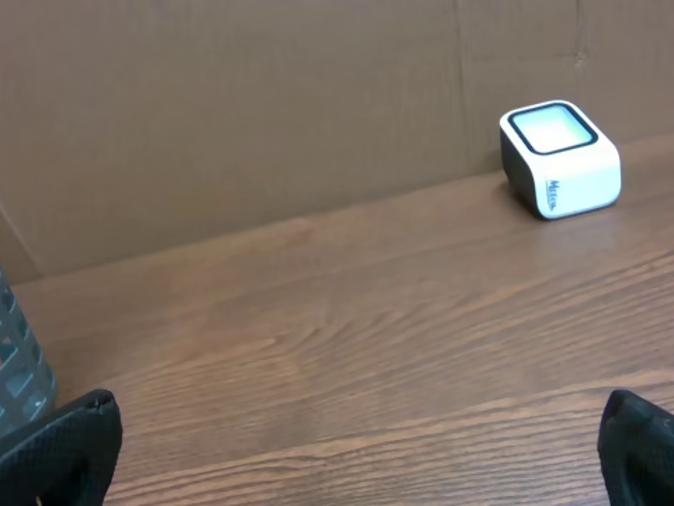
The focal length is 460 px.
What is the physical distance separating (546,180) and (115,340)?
1.512 feet

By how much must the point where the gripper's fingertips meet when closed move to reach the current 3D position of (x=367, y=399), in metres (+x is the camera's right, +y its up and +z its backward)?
(0.019, -0.069, -0.225)

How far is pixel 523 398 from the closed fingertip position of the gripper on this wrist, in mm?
236

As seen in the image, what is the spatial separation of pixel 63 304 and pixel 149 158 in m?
0.209

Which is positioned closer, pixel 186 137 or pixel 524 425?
pixel 524 425

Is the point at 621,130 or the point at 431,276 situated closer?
the point at 431,276

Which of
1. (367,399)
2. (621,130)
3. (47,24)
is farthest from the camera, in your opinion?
(621,130)

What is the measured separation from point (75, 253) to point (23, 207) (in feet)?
0.288

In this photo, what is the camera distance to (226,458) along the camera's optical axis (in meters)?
0.306

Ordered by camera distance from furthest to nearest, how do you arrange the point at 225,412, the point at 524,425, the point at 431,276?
1. the point at 431,276
2. the point at 225,412
3. the point at 524,425

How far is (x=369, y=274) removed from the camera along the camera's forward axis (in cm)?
46.0

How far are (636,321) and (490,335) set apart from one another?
0.104 metres

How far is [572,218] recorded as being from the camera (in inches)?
18.24

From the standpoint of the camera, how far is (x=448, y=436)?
280 mm

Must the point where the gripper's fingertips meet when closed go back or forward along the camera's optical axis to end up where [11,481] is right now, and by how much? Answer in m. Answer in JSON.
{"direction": "back", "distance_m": 0.030}

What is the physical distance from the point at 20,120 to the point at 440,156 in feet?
1.746

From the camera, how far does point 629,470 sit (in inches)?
2.94

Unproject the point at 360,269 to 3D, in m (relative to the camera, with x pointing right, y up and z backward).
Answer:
(0.025, -0.017, -0.476)

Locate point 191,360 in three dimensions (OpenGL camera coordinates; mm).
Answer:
(-128, -95, -407)

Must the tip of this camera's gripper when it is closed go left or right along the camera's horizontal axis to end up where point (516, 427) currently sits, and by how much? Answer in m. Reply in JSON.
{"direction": "right", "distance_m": 0.107}

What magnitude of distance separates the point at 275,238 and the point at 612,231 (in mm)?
379

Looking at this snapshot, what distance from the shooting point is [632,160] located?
0.545m

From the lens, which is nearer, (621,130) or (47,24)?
(47,24)

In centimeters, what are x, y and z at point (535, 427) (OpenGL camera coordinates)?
(12.0, -10.6, -27.0)

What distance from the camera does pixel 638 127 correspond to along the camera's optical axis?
589mm

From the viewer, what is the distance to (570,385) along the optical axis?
29.0 centimetres

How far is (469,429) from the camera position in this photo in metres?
0.280
